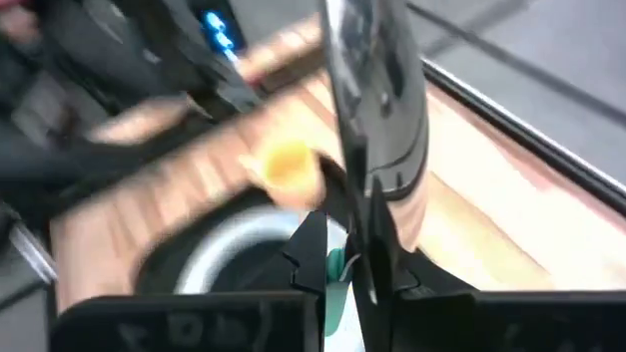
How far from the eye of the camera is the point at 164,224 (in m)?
0.544

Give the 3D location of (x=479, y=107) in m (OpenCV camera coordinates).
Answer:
(0.283, -0.117, 0.550)

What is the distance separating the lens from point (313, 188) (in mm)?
455

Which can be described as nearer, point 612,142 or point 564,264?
point 564,264

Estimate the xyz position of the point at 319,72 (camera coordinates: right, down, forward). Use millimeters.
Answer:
(14, -218, 684)

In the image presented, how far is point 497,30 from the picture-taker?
2.039m

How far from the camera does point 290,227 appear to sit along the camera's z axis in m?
0.479

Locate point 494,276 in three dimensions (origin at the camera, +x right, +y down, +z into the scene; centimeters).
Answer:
(22.7, 12.6, 40.6)

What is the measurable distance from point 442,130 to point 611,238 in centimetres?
26.2

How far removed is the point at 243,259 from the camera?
46.0cm

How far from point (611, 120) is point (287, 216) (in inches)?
74.23

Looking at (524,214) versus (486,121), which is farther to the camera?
(486,121)

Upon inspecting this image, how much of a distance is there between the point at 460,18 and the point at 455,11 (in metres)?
0.083

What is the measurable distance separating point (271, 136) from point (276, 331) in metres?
0.587

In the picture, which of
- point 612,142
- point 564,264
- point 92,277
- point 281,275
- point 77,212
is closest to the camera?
point 281,275

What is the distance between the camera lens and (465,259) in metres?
0.424

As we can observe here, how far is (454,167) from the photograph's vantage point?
504mm

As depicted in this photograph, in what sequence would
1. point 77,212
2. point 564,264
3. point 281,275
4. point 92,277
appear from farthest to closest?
point 77,212 → point 92,277 → point 564,264 → point 281,275

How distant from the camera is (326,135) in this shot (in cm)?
58.8

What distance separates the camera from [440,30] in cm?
213.4

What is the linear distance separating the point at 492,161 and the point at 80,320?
0.552 metres

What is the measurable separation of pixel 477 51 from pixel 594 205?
6.112ft

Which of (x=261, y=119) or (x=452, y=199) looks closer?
(x=452, y=199)
